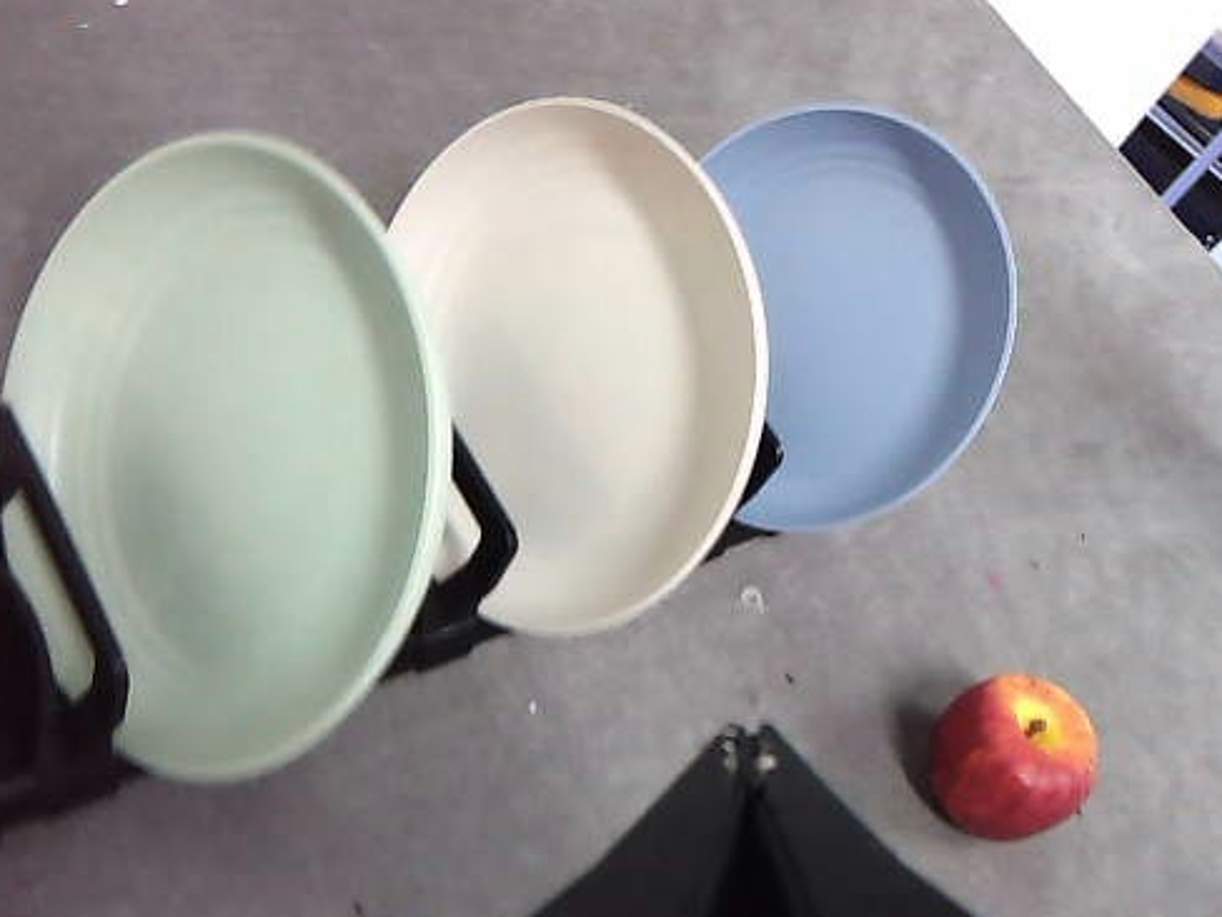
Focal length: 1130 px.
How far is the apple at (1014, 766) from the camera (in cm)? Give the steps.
Actual size ≈ 7.3 cm
Opposite edges: (1014, 675), (1014, 838)
Size in pixels = 838 - 675 = 163 px
Distance from the camera = focal length × actual size / size in pixels = 1130 × 7.3 / 163 = 50.6 cm
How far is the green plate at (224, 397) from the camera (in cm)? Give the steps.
Actual size ≈ 19.9 cm
Opposite edges: (146, 155), (330, 727)
Size in pixels = √((330 - 146)² + (727 - 155)²) = 601 px
Distance from the camera = focal length × actual size / size in pixels = 1130 × 19.9 / 601 = 37.4 cm
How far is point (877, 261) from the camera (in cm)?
53.7
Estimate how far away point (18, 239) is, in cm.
50.2
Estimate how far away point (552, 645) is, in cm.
50.2
